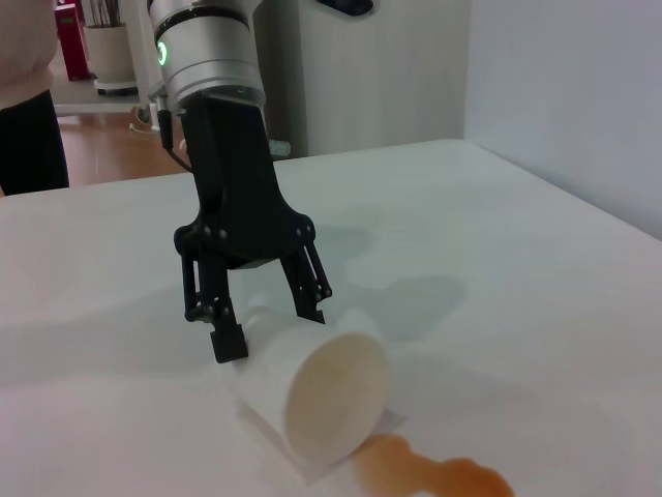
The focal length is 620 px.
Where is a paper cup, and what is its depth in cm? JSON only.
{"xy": [313, 380], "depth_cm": 30.5}
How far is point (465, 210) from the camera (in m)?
0.627
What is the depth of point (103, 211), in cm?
63.3
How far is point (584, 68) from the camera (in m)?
0.599
